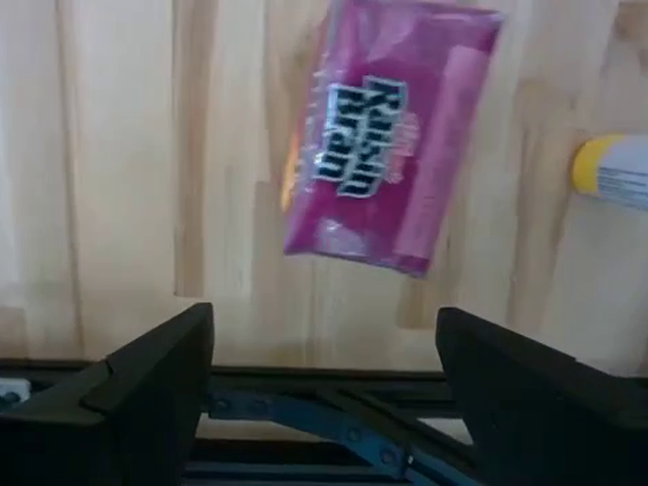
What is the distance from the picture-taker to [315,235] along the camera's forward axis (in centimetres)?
11.9

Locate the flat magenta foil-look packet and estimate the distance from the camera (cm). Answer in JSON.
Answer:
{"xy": [389, 132], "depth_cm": 11.2}

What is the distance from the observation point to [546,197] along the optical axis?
10.14 inches

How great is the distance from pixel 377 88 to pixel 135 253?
18.0 cm

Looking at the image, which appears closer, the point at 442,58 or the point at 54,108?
the point at 442,58

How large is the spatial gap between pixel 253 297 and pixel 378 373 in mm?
92

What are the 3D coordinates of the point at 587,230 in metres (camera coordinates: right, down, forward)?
(0.153, -0.007, 0.266)

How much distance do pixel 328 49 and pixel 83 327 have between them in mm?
220

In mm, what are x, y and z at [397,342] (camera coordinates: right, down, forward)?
(45, 61, 273)

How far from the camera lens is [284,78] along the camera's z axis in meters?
0.222

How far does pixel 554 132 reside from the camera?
247mm

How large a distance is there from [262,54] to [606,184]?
0.183 meters

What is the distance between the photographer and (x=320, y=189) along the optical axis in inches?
4.53

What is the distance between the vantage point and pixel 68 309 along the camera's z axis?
0.241 m

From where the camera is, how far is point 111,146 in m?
0.219

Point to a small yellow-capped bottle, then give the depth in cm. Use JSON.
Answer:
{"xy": [644, 174], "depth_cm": 20.5}

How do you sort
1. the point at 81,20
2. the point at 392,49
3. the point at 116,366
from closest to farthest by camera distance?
the point at 116,366, the point at 392,49, the point at 81,20

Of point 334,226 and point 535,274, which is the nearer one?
point 334,226

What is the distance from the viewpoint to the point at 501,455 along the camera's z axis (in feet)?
0.275
